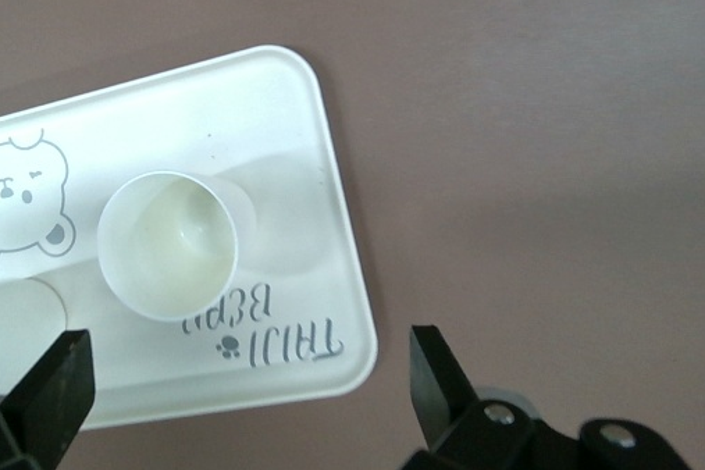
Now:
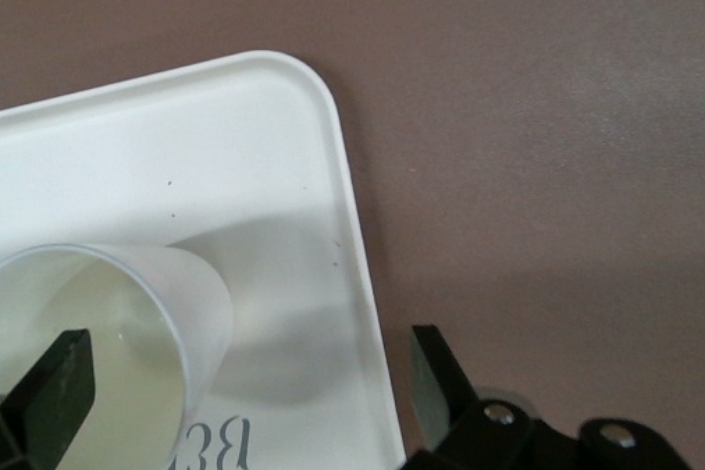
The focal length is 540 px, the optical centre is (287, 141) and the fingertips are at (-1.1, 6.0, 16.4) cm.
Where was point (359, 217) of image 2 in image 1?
[335, 153]
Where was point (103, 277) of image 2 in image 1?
[170, 197]
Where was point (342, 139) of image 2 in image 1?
[322, 102]
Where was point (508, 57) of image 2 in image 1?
[431, 42]
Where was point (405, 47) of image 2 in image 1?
[363, 38]
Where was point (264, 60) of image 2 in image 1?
[268, 51]
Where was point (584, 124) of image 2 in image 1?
[479, 86]
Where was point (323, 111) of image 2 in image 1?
[309, 85]
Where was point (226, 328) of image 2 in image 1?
[252, 227]
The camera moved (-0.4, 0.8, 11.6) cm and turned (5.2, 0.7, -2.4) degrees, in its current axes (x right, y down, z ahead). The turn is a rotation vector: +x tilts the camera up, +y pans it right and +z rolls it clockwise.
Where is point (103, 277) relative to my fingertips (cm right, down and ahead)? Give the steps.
Match in image 1: (170, 197)
Lens distortion: small
Without the rotation = (170, 197) rotated by (-5.2, -0.7, 2.4) degrees = (158, 242)
Parallax in x = 158 − 103 = 55 px
Pixels from centre = 158 − 287 = -129 px
Depth = (focal length × move right − pixels from centre × move ahead) ÷ parallax = (540 × (-0.4) − (-129) × 11.6) ÷ 55 = (-216 − (-1496.4)) ÷ 55 = 1280.4 ÷ 55 = 23.3 cm
Right of the camera = (x − centre x) × depth ÷ focal length = (103 − 287) × 23.3 ÷ 540 = -7.9 cm
Down from the camera = (y − centre y) × depth ÷ focal length = (277 − 141) × 23.3 ÷ 540 = 5.9 cm
Offset = (right, down, depth) − fingertips = (-7.9, 5.9, 23.3) − (-1.1, 6.0, 16.4) = (-6.8, -0.1, 6.9) cm
Would closing now pinch that exact spot? no
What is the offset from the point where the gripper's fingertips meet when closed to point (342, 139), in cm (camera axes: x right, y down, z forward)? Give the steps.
Match in image 1: (322, 102)
Lens distortion: small
Without the rotation = (322, 102) rotated by (-5.2, -0.7, 2.4) degrees = (316, 152)
Parallax in x = 316 − 342 = -26 px
Pixels from centre = 316 − 287 = 29 px
Depth = (focal length × move right − pixels from centre × move ahead) ÷ parallax = (540 × (-0.4) − 29 × 11.6) ÷ (-26) = (-216 − 336.4) ÷ (-26) = -552.4 ÷ (-26) = 21.2 cm
Right of the camera = (x − centre x) × depth ÷ focal length = (342 − 287) × 21.2 ÷ 540 = 2.2 cm
Down from the camera = (y − centre y) × depth ÷ focal length = (139 − 141) × 21.2 ÷ 540 = -0.1 cm
Offset = (right, down, depth) − fingertips = (2.2, -0.1, 21.2) − (-1.1, 6.0, 16.4) = (3.3, -6.1, 4.8) cm
Would closing now pinch that exact spot? no
